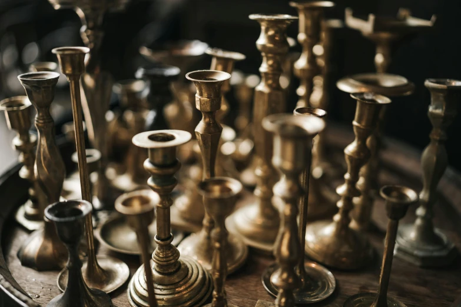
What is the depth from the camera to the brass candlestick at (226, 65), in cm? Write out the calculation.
Edges: (239, 52), (218, 120)
Actual size across the view ≈ 13.8 cm
Size in pixels = √((239 - 218)² + (120 - 52)²) = 71 px
Focal length ≈ 430 px
Distance from the camera = focal length · actual size / size in pixels = 430 · 13.8 / 71 = 83.6 cm
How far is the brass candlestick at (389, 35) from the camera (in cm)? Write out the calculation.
Edges: (344, 20), (436, 20)
Actual size across the view ≈ 19.5 cm
Size in pixels = 436 - 344 = 92 px
Distance from the camera = focal length · actual size / size in pixels = 430 · 19.5 / 92 = 91.1 cm
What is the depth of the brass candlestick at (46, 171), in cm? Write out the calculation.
Edges: (42, 71), (42, 271)
Actual size across the view ≈ 34.9 cm
Size in pixels = 271 - 71 = 200 px
Distance from the camera = focal length · actual size / size in pixels = 430 · 34.9 / 200 = 75.0 cm
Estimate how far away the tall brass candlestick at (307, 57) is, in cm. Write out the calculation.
Edges: (302, 2), (309, 107)
Actual size across the view ≈ 22.9 cm
Size in pixels = √((309 - 302)² + (107 - 2)²) = 105 px
Distance from the camera = focal length · actual size / size in pixels = 430 · 22.9 / 105 = 93.8 cm
